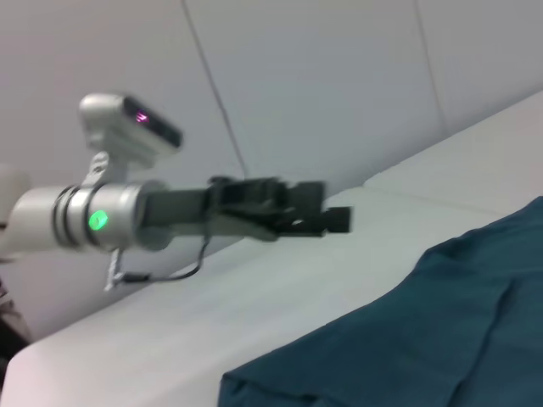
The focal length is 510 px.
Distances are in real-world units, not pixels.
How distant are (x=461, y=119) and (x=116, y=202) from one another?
759 mm

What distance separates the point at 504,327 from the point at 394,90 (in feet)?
1.974

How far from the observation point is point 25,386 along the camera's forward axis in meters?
0.642

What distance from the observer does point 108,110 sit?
0.449 metres

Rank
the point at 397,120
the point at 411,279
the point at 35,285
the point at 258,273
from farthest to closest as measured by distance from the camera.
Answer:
1. the point at 397,120
2. the point at 35,285
3. the point at 258,273
4. the point at 411,279

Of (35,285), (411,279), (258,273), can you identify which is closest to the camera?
(411,279)

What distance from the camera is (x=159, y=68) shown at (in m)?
0.784

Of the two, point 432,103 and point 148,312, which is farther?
point 432,103

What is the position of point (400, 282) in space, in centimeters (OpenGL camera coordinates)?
(12.3, -7.6, -50.8)

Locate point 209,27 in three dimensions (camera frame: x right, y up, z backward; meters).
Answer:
(-0.102, 0.274, -0.796)

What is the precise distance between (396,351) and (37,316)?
1.988ft

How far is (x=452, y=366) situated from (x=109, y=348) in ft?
1.438

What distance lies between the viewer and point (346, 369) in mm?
425

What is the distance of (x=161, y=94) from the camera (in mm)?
794

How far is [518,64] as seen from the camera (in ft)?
3.276

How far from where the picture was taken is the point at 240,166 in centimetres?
86.3

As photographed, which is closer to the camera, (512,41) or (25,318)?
(25,318)

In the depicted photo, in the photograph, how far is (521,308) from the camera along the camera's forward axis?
0.423 meters

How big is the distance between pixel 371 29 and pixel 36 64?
53.2 centimetres

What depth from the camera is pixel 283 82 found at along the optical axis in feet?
2.806

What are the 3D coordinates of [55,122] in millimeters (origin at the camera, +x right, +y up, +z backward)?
(-320, 120, -752)

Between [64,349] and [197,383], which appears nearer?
[197,383]

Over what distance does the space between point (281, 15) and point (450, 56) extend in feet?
1.097
